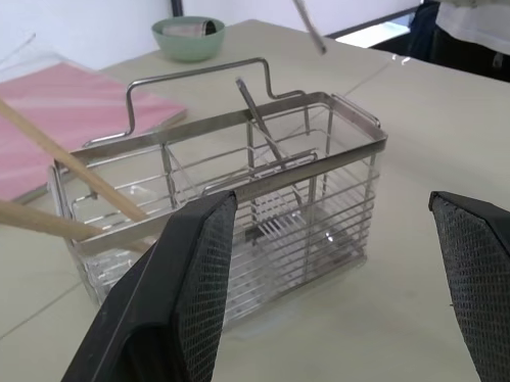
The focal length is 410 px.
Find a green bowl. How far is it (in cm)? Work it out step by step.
Pixel: (180, 48)
Opposite edges: (155, 39), (223, 39)
Size in the image = 223 - 155 = 68 px
Real size ≈ 11.8 cm
Depth = focal length * real size / size in the image = 410 * 11.8 / 68 = 71.1 cm
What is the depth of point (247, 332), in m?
0.31
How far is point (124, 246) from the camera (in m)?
0.21
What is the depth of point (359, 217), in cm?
32.7
